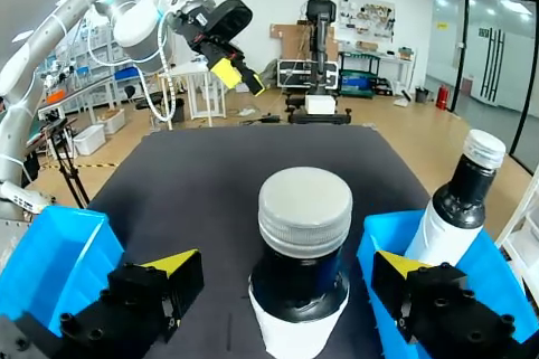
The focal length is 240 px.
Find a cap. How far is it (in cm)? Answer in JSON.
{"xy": [304, 201], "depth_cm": 9.2}
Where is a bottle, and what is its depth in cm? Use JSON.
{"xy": [453, 218], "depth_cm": 17.4}
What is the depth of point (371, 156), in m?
0.53
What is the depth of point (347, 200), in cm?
9.4
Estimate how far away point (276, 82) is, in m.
3.70
